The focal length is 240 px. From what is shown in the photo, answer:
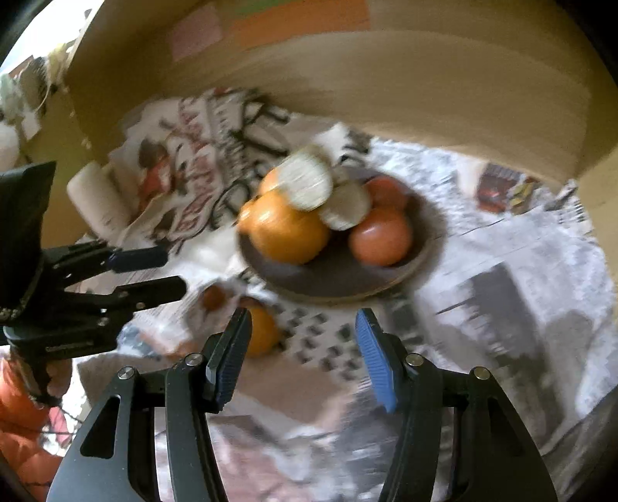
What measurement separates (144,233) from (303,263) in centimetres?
25.7

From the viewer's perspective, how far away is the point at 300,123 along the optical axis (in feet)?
0.93

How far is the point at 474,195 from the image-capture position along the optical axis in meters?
0.25

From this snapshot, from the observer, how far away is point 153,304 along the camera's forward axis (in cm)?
13.2

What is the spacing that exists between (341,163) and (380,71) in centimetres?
14.5

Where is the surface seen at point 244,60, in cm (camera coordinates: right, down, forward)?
(-9.4, -31.9, 28.3)

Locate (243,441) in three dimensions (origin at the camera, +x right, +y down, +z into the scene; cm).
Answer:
(-4.0, 12.4, 12.1)

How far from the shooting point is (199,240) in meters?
0.27

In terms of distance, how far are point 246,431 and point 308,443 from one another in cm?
4.2

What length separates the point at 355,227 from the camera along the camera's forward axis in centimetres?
18.1

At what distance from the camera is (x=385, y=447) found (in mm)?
103

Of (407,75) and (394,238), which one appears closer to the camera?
(394,238)

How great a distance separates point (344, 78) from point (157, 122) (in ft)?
0.96

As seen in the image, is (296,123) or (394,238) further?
(296,123)

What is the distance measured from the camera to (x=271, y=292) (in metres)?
0.21

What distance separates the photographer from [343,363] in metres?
0.15

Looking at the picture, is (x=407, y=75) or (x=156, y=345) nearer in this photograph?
(x=156, y=345)

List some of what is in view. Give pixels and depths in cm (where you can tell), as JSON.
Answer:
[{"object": "wooden wall", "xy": [425, 77], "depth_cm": 20.5}, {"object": "red tomato", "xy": [380, 236], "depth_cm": 16.9}, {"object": "dark round plate", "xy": [332, 278], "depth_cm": 19.6}, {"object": "small dark-red fruit", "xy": [213, 297], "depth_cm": 20.5}, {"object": "white roll", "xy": [98, 201]}]
